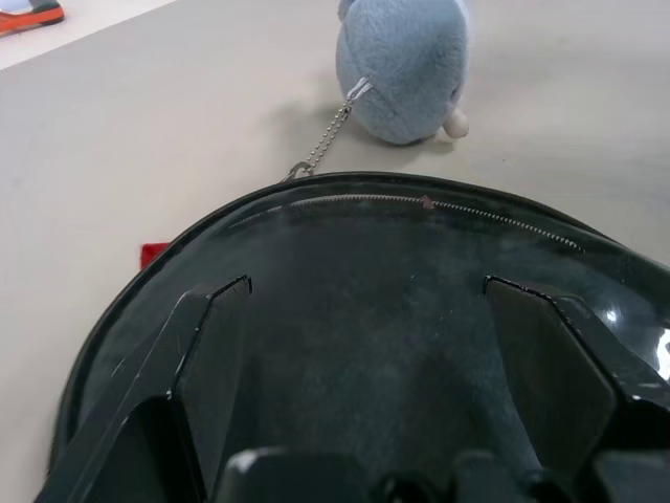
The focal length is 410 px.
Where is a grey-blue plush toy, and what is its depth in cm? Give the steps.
Pixel: (404, 69)
Endpoints: (336, 73), (467, 73)
Apparent size = 467 - 336 = 131 px
True size ≈ 6.0 cm
Distance from the camera = focal length · true size / apparent size = 410 · 6.0 / 131 = 18.8 cm
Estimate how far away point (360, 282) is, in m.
0.138
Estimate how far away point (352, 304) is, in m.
0.131
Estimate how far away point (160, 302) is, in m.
0.135
